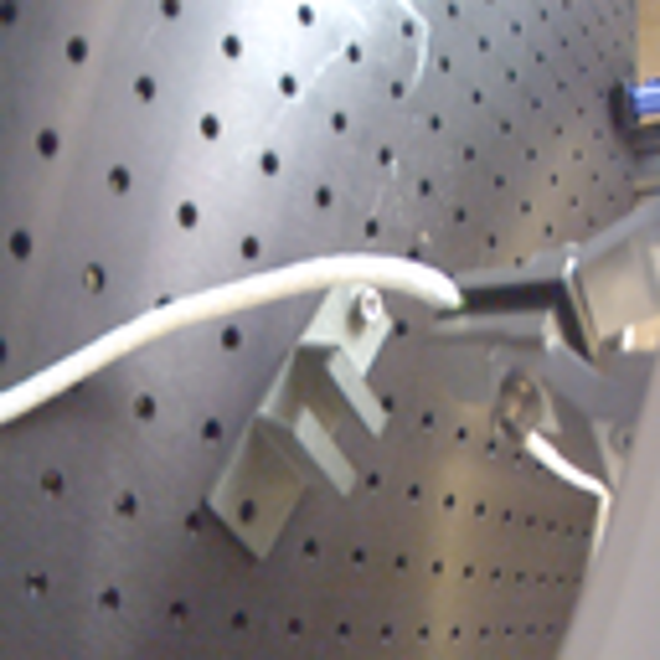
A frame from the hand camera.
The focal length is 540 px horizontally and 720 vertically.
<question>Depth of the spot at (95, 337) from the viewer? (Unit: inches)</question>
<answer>6 inches</answer>
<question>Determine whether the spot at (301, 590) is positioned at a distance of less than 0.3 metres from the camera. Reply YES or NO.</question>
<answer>YES</answer>
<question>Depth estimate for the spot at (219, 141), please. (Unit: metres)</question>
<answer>0.18 metres</answer>
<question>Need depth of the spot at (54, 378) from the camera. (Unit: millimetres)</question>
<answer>144 millimetres</answer>
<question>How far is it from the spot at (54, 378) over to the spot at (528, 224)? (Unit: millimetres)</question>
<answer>245 millimetres</answer>
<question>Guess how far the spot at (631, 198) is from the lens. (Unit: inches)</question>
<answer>15 inches</answer>
